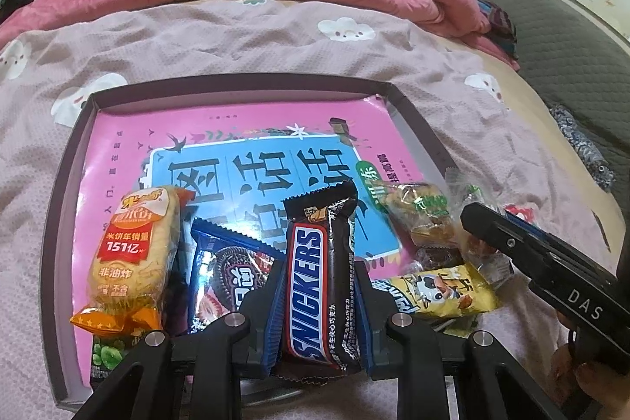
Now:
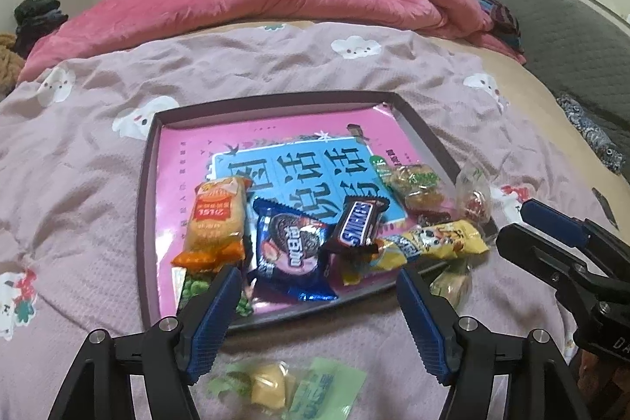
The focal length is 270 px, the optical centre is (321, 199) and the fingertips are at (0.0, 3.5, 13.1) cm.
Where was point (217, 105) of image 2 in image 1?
[167, 84]
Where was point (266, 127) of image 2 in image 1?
[226, 115]
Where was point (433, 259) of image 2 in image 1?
[433, 317]
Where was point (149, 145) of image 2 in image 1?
[75, 135]
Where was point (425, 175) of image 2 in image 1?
[433, 199]
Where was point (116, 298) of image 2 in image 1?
[34, 338]
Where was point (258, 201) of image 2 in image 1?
[198, 223]
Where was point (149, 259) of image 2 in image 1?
[61, 296]
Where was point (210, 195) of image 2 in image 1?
[126, 218]
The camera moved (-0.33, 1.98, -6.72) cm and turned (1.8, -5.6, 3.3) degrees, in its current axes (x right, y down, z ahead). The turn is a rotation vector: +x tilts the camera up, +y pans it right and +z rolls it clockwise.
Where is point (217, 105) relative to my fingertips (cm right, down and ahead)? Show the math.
Match in image 1: (167, 84)
Lens distortion: too large to triangulate
Depth ~ 26.4 cm
Right of the camera ~ -11.3 cm
Down from the camera ~ -10.2 cm
From the fingertips = (right, down, depth) - fingertips = (-11.3, -10.2, 26.4) - (0.0, 3.5, 13.1) = (-11.3, -13.7, 13.3) cm
Between the fingers? no
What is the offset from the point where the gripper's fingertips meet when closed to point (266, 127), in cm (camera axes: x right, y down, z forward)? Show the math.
Match in image 1: (226, 115)
Lens distortion: too large to triangulate
Depth ~ 28.8 cm
Right of the camera ~ -6.1 cm
Down from the camera ~ -8.0 cm
From the fingertips = (right, down, depth) - fingertips = (-6.1, -8.0, 28.8) - (0.0, 3.5, 13.1) = (-6.1, -11.5, 15.7) cm
Between the fingers? no
